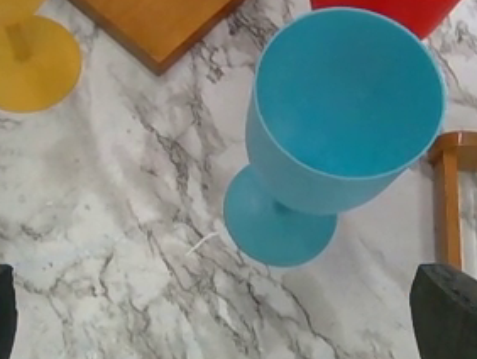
### What width must the gripper clear to close on the blue plastic goblet (cm)? Digits only.
7.4

